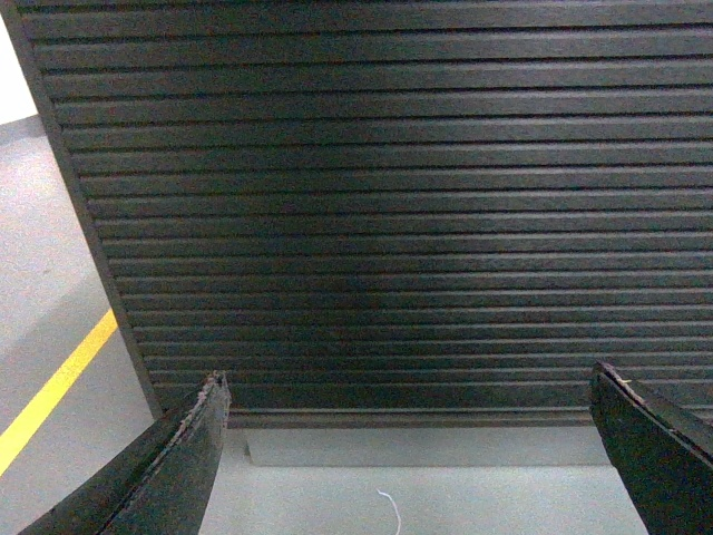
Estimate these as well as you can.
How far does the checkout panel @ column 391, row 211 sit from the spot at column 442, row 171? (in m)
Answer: approx. 0.059 meters
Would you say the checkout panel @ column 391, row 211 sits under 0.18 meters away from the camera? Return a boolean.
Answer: false
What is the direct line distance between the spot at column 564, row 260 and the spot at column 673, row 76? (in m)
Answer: approx. 0.179 meters
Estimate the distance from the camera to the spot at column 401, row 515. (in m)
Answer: approx. 0.614 meters
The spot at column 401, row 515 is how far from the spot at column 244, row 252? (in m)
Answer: approx. 0.427 meters
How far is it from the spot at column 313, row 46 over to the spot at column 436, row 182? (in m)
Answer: approx. 0.153 meters
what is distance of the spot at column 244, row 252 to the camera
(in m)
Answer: approx. 0.452 meters
